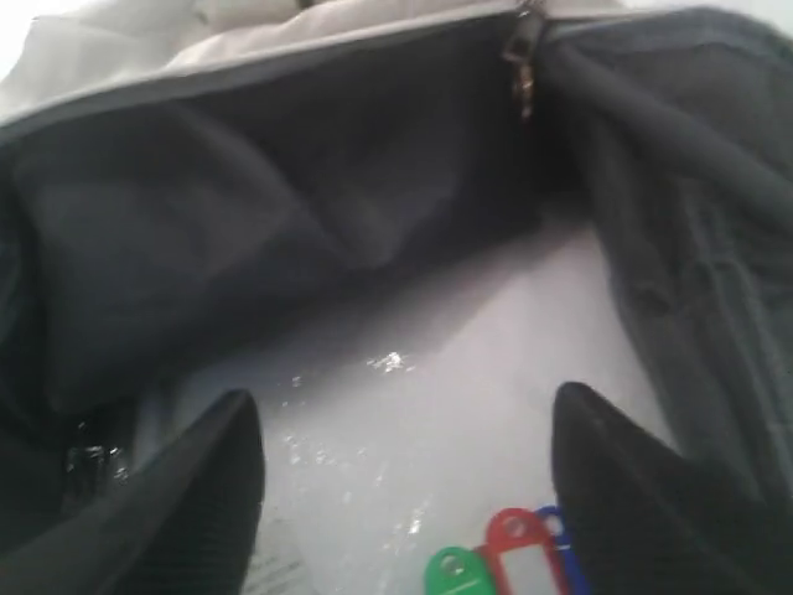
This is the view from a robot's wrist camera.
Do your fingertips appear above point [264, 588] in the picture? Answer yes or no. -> Yes
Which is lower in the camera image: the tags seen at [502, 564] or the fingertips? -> The tags seen at [502, 564]
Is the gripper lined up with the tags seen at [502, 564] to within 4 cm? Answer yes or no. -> No
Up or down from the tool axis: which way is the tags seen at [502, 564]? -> Down
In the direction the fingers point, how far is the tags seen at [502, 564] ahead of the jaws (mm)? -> ~60 mm
